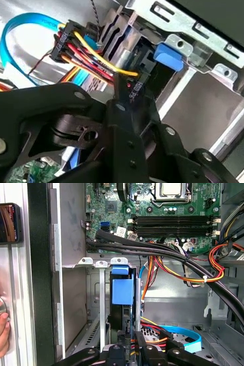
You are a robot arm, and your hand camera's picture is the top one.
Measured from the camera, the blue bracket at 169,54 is 14.3 centimeters away.
